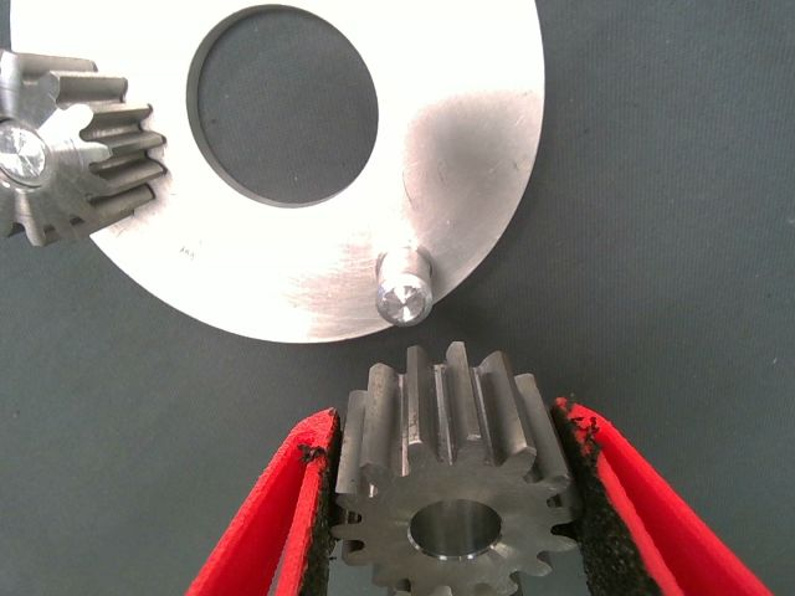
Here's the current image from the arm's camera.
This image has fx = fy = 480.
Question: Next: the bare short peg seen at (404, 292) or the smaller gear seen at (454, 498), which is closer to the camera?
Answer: the smaller gear

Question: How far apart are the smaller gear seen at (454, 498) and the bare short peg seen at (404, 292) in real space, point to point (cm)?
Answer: 5.5 cm

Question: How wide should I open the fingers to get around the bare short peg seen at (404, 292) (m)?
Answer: 0.014 m

